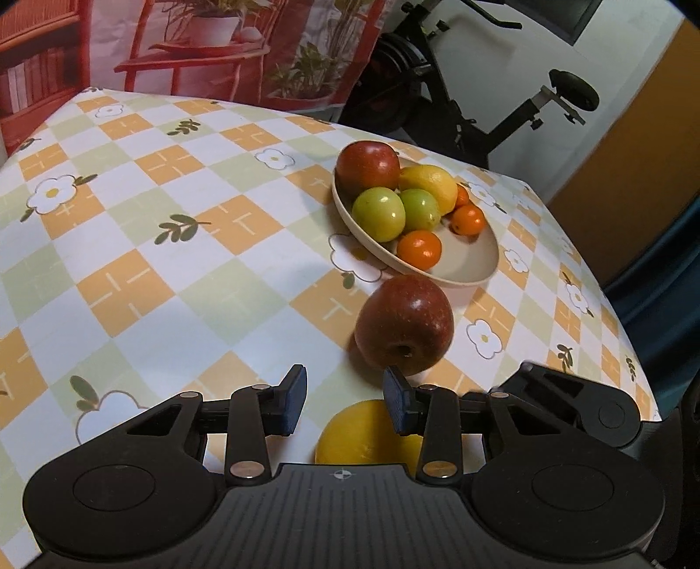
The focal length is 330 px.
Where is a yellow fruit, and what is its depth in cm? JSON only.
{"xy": [431, 178], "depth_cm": 31.5}
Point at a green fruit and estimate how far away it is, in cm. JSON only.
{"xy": [377, 208], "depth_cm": 26.5}
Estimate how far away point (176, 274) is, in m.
0.21
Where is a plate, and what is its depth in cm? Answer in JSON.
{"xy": [467, 261], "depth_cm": 33.7}
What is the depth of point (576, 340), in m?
0.35
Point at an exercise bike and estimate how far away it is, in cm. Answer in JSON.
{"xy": [385, 101], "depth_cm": 121.6}
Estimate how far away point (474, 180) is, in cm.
50.1
